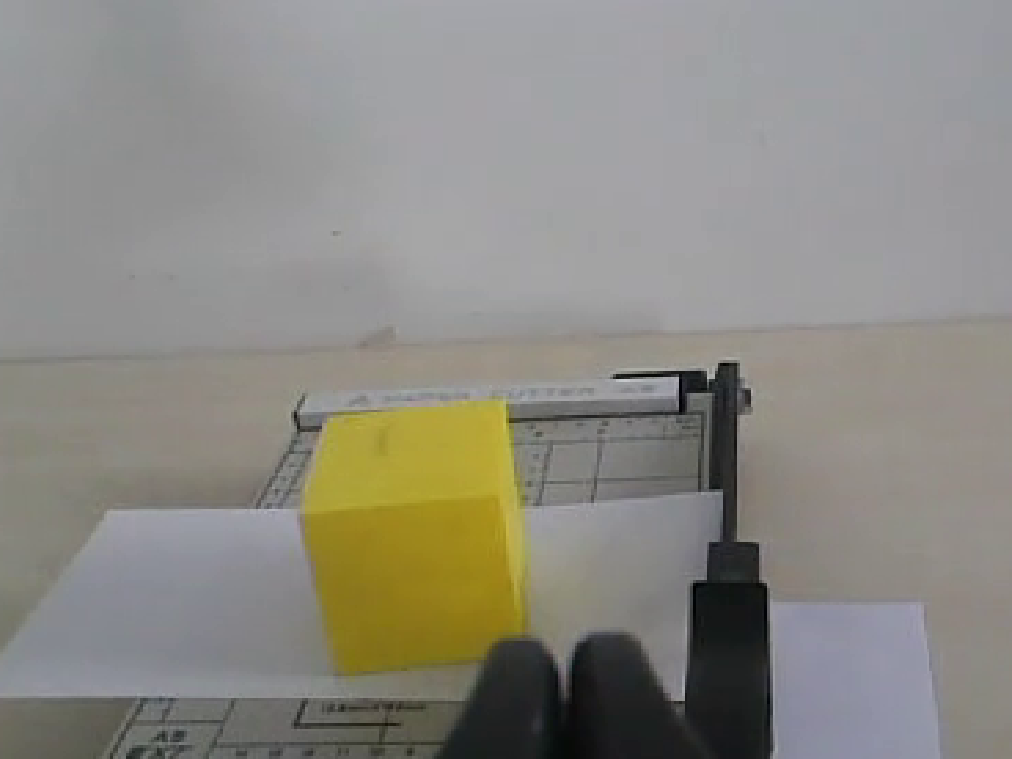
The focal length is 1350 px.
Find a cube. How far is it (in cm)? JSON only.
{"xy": [413, 523], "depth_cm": 39.2}
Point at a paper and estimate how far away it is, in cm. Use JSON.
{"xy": [185, 606], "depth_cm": 46.1}
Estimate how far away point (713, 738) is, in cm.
31.5
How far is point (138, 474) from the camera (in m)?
0.630
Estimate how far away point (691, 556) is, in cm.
45.0
